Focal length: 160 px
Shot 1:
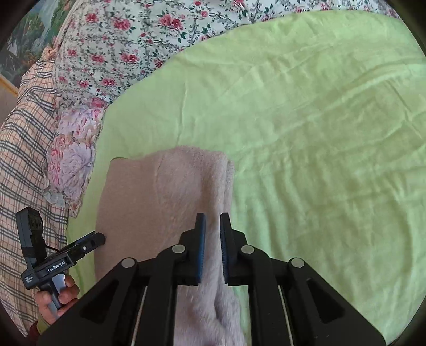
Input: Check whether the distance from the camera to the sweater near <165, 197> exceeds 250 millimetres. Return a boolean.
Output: False
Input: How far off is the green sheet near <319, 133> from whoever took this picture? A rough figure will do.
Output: 157 millimetres
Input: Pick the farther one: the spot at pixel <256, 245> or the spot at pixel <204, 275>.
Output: The spot at pixel <256, 245>
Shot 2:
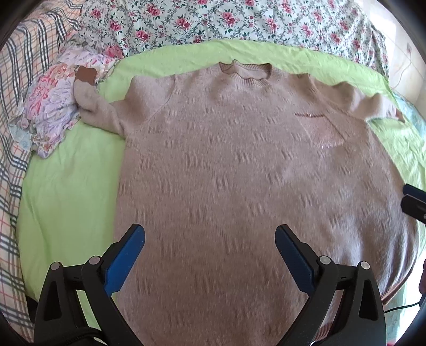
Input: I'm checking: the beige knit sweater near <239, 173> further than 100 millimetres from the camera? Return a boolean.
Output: True
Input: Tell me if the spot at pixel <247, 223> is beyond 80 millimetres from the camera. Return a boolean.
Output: True
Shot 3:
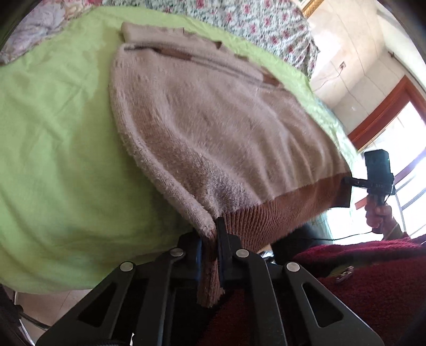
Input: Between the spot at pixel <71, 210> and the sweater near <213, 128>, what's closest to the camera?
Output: The spot at pixel <71, 210>
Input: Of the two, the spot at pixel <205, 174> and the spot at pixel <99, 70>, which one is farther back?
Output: The spot at pixel <99, 70>
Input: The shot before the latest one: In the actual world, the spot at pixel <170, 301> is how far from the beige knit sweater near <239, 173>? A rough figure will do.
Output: 163 millimetres
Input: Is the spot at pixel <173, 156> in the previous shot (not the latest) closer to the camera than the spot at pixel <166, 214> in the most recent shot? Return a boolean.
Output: False
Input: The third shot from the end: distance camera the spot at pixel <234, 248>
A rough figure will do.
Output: 84 millimetres
